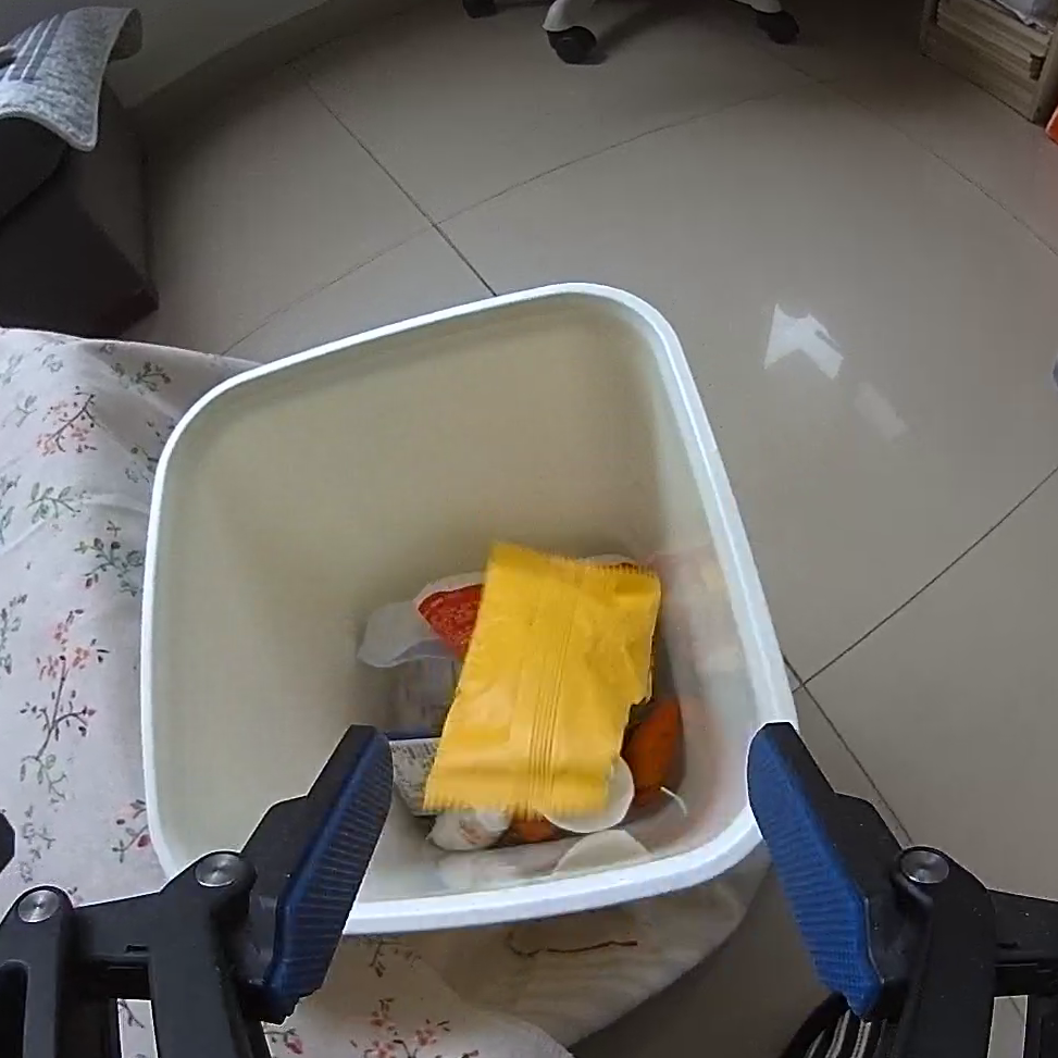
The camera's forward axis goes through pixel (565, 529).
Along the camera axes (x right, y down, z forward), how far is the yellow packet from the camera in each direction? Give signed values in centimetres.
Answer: [-0.7, 4.8, 32.9]
